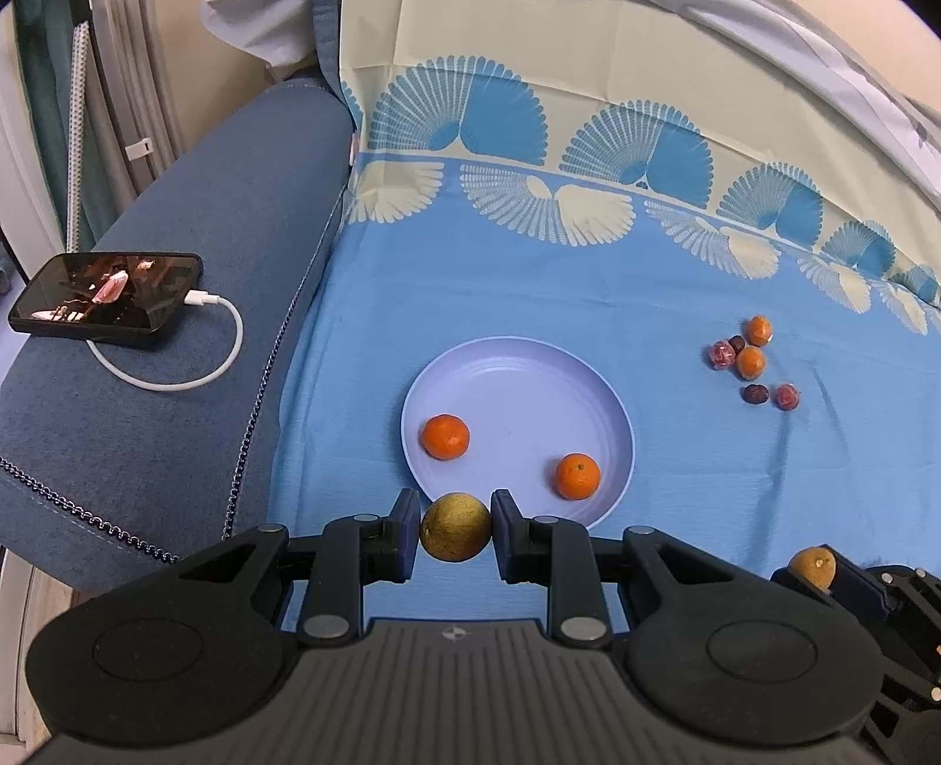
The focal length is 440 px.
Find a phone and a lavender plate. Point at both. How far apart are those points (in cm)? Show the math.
Phone: at (106, 300), depth ≈ 21.3 cm
Lavender plate: at (529, 376), depth ≈ 41.1 cm
Difference in the image plane ≈ 30.2 cm
Depth difference = 41.1 - 21.3 = 19.8 cm
Distance = √(difference in the image plane² + depth difference²) = √(30.2² + 19.8²) = 36.1 cm
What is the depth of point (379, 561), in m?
0.098
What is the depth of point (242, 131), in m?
0.404
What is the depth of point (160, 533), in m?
0.198
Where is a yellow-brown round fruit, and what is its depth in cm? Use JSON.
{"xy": [454, 532], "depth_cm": 12.9}
